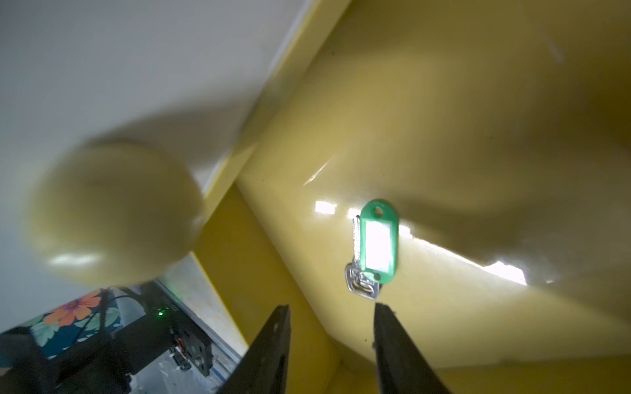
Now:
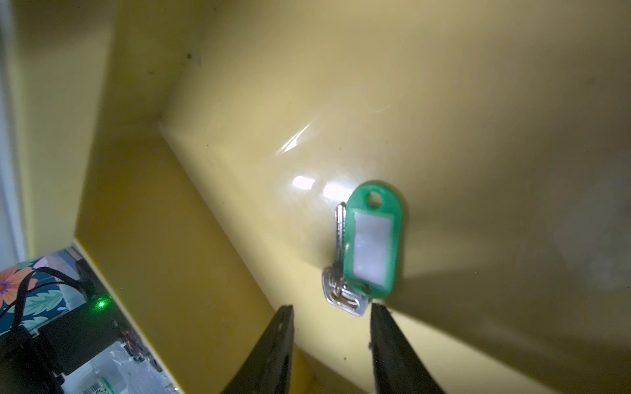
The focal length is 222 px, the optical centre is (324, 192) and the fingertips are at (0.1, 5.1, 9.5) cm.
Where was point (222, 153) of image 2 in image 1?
[272, 185]
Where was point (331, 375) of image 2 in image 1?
[355, 357]
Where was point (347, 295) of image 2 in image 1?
[364, 284]
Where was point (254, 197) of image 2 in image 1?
[294, 215]
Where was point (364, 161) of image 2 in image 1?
[369, 185]
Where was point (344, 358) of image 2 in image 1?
[365, 340]
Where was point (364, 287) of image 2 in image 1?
[375, 276]
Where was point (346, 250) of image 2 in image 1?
[361, 250]
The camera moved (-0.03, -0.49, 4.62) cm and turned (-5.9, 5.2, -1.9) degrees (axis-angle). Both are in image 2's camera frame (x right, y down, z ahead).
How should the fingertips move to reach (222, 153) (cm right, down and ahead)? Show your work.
Match in image 1: (272, 185)
Lens distortion: small
Without the rotation = (272, 185) rotated by (5.9, -5.2, 1.9) degrees = (250, 159)
Parallax in x = 250 - 222 = 28 px
Pixels from centre = 250 - 324 = -74 px
Depth = (focal length × move right - pixels from centre × move ahead) / parallax = (222 × (-0.03) - (-74) × 4.62) / 28 = (-6.66 - (-341.88)) / 28 = 335.22 / 28 = 12.0 cm
Right of the camera = (x - centre x) × depth / focal length = (222 - 324) × 12.0 / 222 = -5.5 cm
Down from the camera = (y - centre y) × depth / focal length = (153 - 192) × 12.0 / 222 = -2.1 cm
Offset = (right, down, depth) - fingertips = (-5.5, -2.1, 12.0) - (0.1, 5.1, 9.5) = (-5.6, -7.2, 2.5) cm
Would the fingertips close on that exact spot? no
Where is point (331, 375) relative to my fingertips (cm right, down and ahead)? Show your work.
Match in image 1: (355, 357)
Lens distortion: small
Without the rotation = (355, 357) rotated by (5.9, -5.2, 1.9) degrees = (329, 323)
Parallax in y = 323 - 375 = -52 px
Pixels from centre = 323 - 192 = 131 px
Depth = (focal length × move down - pixels from centre × move ahead) / parallax = (222 × (-0.49) - 131 × 4.62) / (-52) = (-108.78 - 605.22) / (-52) = -714 / (-52) = 13.7 cm
Right of the camera ≈ 0.4 cm
Down from the camera ≈ 10.6 cm
Offset = (right, down, depth) - fingertips = (0.4, 10.6, 13.7) - (0.1, 5.1, 9.5) = (0.3, 5.5, 4.2) cm
Would the fingertips close on that exact spot? no
